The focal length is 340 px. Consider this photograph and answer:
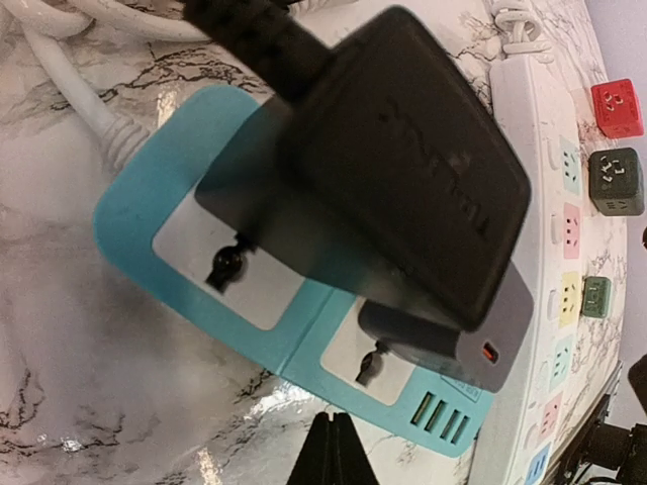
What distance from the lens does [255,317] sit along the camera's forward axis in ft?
0.24

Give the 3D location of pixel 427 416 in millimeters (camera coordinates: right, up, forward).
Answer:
(34, -58, 106)

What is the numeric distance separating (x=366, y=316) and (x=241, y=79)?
8.5 cm

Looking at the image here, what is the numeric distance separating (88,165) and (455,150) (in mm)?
94

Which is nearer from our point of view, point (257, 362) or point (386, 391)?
point (257, 362)

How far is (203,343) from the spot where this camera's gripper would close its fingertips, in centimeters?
4.7

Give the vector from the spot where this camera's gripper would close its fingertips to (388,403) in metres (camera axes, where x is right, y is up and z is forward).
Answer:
(0.017, 0.006, 0.003)

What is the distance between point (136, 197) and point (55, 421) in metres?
0.08

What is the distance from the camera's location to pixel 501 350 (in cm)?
7.1

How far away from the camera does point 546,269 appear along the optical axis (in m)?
0.15

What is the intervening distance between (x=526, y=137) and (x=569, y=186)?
0.05 meters

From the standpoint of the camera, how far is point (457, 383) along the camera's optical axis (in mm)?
114

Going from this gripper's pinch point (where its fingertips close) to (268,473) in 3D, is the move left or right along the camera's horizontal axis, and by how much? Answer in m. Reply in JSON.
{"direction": "left", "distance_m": 0.024}

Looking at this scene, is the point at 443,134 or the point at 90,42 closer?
the point at 443,134

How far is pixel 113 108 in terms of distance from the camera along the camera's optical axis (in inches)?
3.18

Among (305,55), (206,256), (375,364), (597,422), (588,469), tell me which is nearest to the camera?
(305,55)

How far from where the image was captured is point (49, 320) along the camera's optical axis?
0.07 meters

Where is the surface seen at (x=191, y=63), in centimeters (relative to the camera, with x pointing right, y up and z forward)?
(-4.4, 6.0, 9.2)

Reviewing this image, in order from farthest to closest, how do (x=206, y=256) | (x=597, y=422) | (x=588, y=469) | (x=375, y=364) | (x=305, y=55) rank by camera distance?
(x=588, y=469)
(x=597, y=422)
(x=375, y=364)
(x=206, y=256)
(x=305, y=55)

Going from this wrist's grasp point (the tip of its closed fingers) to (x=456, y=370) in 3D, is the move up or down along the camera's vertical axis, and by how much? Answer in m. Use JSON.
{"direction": "up", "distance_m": 0.026}

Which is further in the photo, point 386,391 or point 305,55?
point 386,391

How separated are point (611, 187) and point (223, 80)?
1.171 ft

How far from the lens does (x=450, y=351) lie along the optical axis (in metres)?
0.06

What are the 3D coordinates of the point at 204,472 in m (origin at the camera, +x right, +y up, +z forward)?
(-0.043, -0.077, 0.095)

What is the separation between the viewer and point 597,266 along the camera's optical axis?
30.5cm

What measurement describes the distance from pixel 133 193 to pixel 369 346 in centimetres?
7.0

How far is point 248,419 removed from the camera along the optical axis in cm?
10.4
